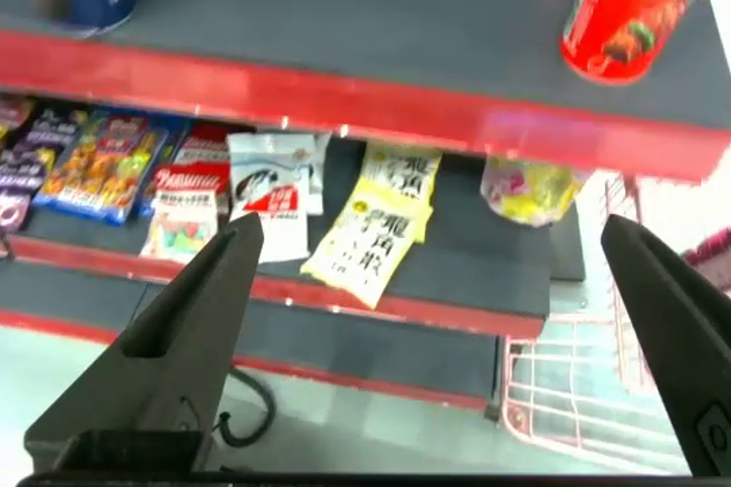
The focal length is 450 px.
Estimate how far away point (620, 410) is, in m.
1.09
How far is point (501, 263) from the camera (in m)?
0.71
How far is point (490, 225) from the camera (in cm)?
73.7
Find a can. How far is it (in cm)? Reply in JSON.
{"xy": [619, 31], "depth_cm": 27.9}
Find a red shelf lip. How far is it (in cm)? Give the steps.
Position in the image: (203, 87)
Edge pixels: (342, 133), (350, 78)
Size in pixels = √((350 - 342)² + (133 - 78)²) = 56 px
Actual size ≈ 4.0 cm
Distance from the camera = focal length × actual size / size in pixels = 450 × 4.0 / 56 = 32.1 cm
